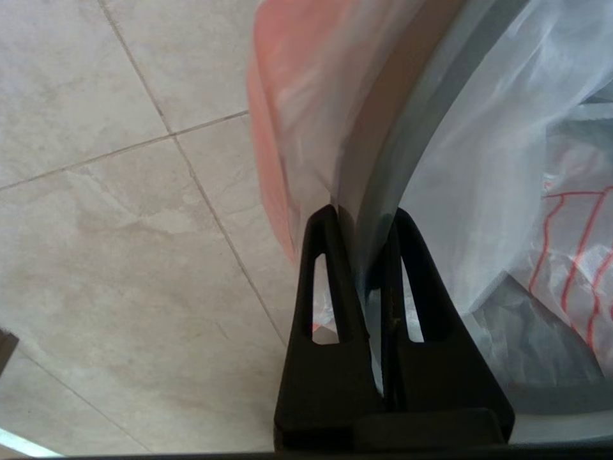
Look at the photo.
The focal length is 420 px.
need distance the new bag @ (605, 282) to the surface at (200, 110)
I need it in mm. Answer: About 320mm
please estimate depth for the new bag @ (605, 282)
I need it in mm. Answer: About 196mm
what depth is the surface at (200, 110) at
I need it in mm. Answer: About 363mm
How much distance separates the camera from the surface at (110, 202) in mm? Answer: About 416mm
Relative to the camera, is the surface at (238, 45) farther off than the surface at (140, 214)? Write 1 for yes and 0 for no. Answer: 0
distance camera the surface at (137, 205)
I need it in mm. Answer: About 420mm
Say how far the surface at (112, 75) is from the surface at (140, 214). I need it in mm. Answer: About 140mm
Does the surface at (218, 211) or the surface at (112, 75) sit farther from the camera? Answer: The surface at (218, 211)
